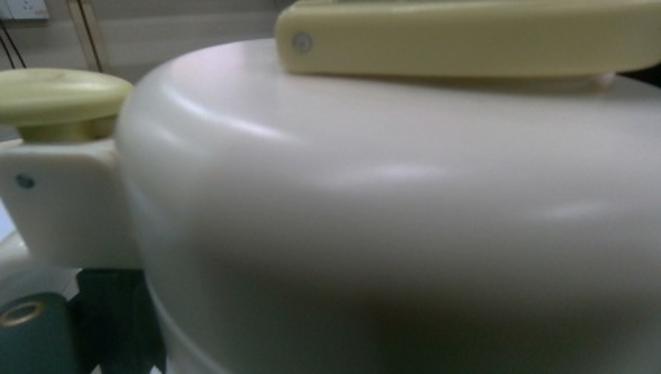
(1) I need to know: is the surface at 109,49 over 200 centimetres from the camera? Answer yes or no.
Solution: No.
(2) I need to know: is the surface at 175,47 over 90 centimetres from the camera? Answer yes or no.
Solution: Yes.
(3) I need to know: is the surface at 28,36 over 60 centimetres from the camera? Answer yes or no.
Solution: Yes.
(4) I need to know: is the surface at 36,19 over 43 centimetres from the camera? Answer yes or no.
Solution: Yes.
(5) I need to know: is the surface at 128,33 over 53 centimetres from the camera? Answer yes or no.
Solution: Yes.
